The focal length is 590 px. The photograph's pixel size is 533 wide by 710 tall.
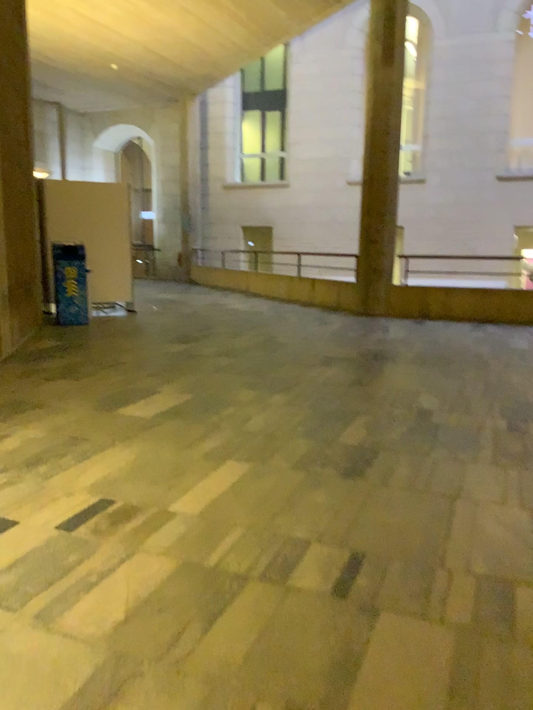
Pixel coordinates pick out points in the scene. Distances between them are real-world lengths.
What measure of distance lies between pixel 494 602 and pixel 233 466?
4.43 ft

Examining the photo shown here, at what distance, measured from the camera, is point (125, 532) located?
2164 mm

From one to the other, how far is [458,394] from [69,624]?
3170mm

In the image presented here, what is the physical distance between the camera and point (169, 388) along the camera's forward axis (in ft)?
14.0

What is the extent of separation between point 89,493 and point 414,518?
134cm

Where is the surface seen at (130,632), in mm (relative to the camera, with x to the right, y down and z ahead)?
(-372, 788, 1625)

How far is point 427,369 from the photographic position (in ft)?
16.1

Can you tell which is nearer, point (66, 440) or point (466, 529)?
point (466, 529)

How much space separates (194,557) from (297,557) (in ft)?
1.15

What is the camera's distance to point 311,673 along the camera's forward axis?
1.48 metres

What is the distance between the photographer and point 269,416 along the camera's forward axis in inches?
142

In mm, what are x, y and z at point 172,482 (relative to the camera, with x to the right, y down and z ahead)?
(-413, 600, 2607)

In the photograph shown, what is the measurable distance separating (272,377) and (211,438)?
146 centimetres

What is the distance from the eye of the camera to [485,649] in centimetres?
158

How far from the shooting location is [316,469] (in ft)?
9.20

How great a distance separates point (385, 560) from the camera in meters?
2.01

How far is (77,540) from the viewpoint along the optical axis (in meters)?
2.11

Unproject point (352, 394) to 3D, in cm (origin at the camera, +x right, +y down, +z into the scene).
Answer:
(61, 33, 413)

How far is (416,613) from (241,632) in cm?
52
